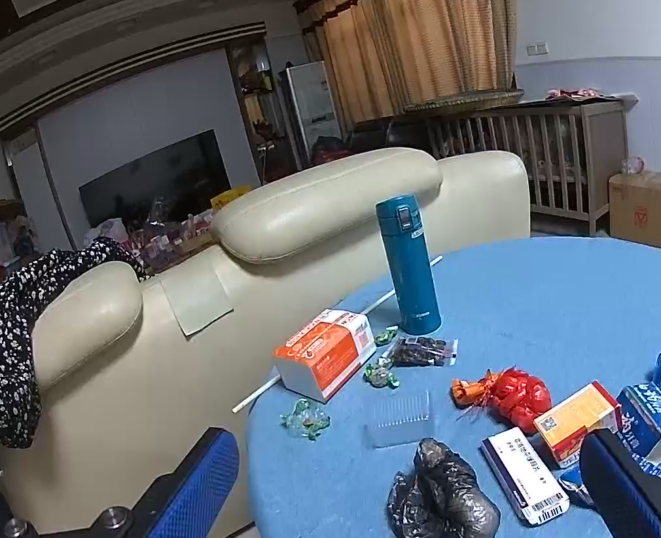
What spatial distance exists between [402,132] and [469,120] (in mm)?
1179

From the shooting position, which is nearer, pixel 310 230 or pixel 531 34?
pixel 310 230

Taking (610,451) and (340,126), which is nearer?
(610,451)

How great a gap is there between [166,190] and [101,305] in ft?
13.003

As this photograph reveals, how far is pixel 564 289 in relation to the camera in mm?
638

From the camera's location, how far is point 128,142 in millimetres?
4075

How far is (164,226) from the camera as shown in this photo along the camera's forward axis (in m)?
3.702

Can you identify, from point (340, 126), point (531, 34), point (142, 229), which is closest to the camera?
point (531, 34)

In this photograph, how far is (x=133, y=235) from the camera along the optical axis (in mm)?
3544

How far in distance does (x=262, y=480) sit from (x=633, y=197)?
7.815 feet

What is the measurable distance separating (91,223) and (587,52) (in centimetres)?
486.2

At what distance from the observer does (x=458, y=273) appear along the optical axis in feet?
2.671

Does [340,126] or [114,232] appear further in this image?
[340,126]

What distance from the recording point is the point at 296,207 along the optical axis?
81.6 centimetres

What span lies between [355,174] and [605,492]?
2.781 feet

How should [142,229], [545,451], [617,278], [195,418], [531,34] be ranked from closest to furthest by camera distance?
[545,451] < [617,278] < [195,418] < [531,34] < [142,229]

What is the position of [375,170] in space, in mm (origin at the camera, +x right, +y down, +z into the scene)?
(98, -227, 896)

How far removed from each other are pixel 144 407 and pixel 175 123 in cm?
432.1

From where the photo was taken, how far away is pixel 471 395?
45.7 cm

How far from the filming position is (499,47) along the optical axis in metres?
2.595

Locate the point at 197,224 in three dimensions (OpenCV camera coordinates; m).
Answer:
(-1.230, -0.424, 3.556)

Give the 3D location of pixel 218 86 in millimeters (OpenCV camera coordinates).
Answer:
(-1428, -2206, 4389)

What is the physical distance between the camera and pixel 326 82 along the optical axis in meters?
4.508
